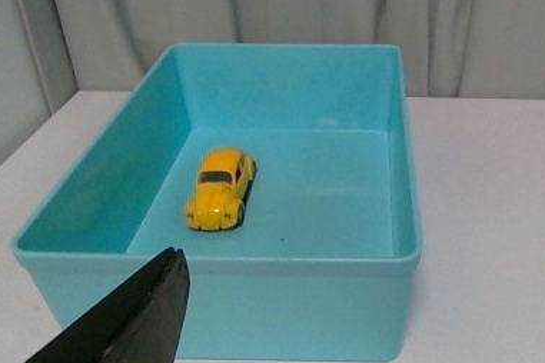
Input: How far must the fingertips go to be at the bin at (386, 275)?
Output: Roughly 21.8 centimetres
